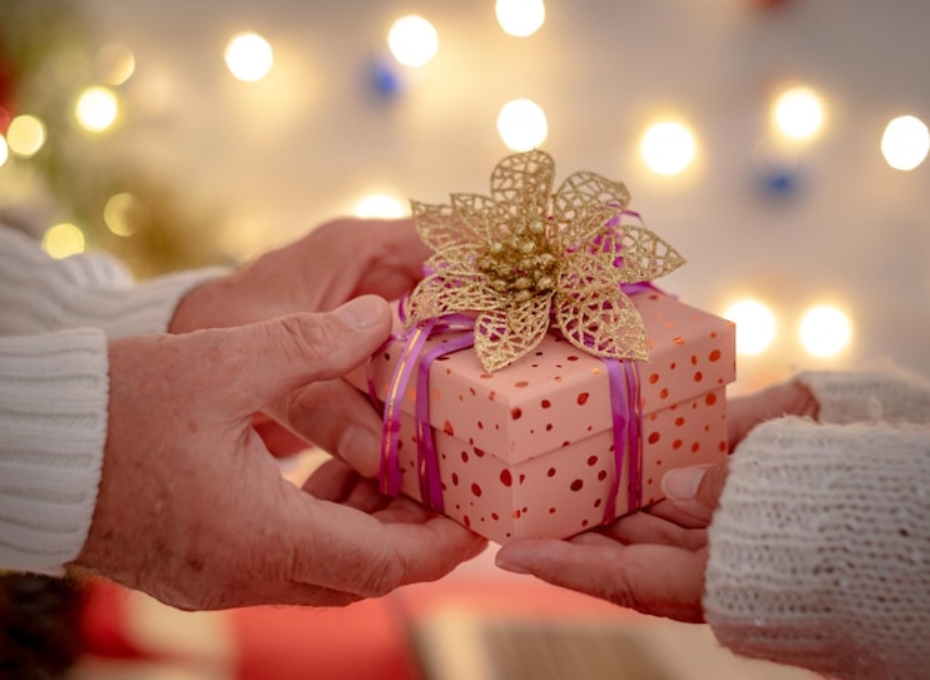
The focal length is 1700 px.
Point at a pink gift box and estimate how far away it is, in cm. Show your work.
Position in the image: (565, 425)
Edge pixels: (392, 463), (734, 377)
Apparent size = sqrt((734 - 392)^2 + (463 - 377)^2) = 353 px
Physical size ≈ 14.9 cm
Depth = focal length * physical size / apparent size = 1700 * 14.9 / 353 = 71.8 cm
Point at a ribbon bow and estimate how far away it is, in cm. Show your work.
Position in the image: (540, 263)
Edge pixels: (421, 236), (682, 263)
Apparent size = sqrt((682 - 421)^2 + (263 - 236)^2) = 262 px
Physical size ≈ 11.5 cm
Depth = focal length * physical size / apparent size = 1700 * 11.5 / 262 = 74.6 cm
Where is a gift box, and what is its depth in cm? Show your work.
Position in the image: (545, 360)
Edge pixels: (528, 535), (548, 158)
Apparent size = sqrt((548 - 528)^2 + (535 - 158)^2) = 378 px
Physical size ≈ 16.2 cm
Depth = focal length * physical size / apparent size = 1700 * 16.2 / 378 = 72.9 cm
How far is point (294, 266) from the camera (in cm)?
85.5
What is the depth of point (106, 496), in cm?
69.0
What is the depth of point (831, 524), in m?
0.659
